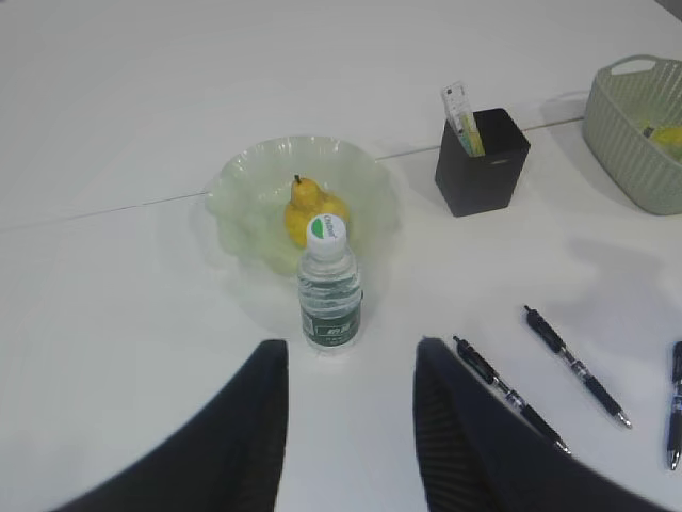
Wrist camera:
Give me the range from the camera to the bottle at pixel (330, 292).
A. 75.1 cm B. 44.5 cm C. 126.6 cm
B
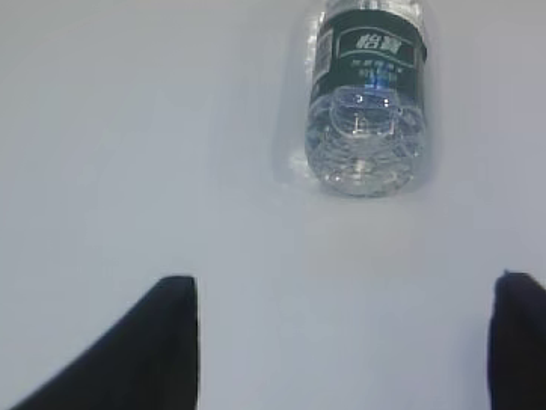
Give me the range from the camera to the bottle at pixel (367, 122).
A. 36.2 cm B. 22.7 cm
A
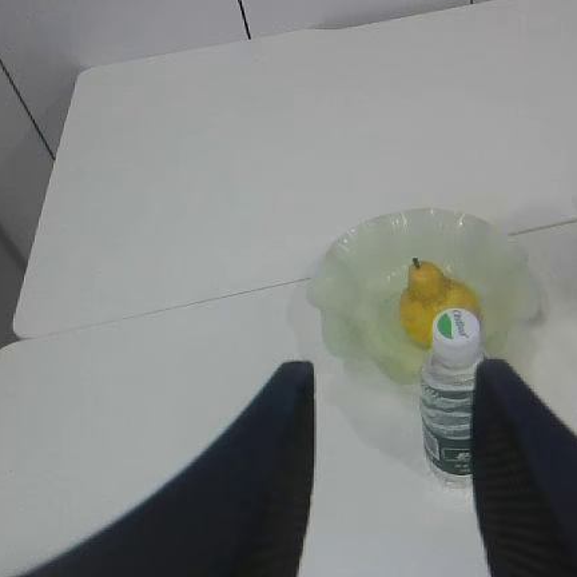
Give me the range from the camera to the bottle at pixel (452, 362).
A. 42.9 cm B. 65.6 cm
A
